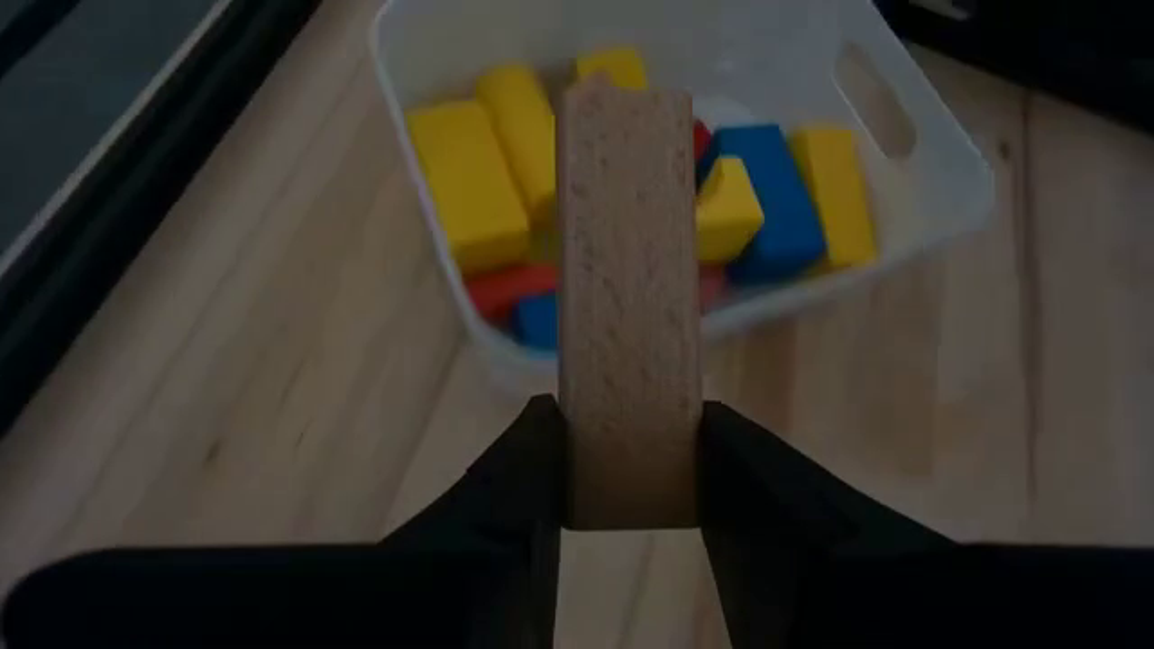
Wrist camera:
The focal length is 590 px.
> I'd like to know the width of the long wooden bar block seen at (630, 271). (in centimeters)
Probably around 2.1 centimeters.
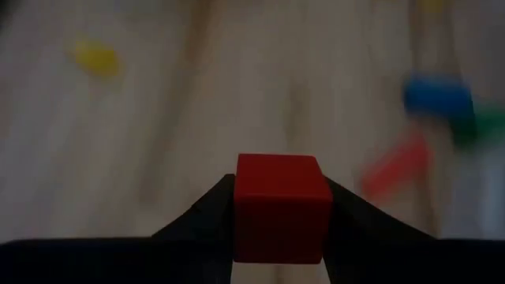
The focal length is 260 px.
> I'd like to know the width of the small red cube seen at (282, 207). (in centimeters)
Probably around 3.1 centimeters.
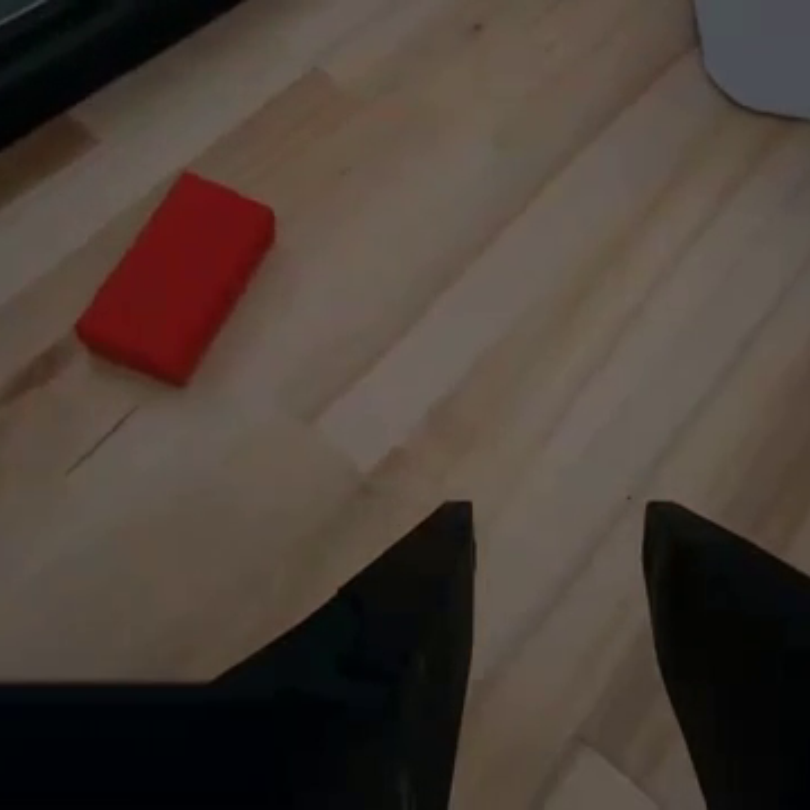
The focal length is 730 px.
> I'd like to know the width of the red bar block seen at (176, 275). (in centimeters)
Probably around 3.3 centimeters.
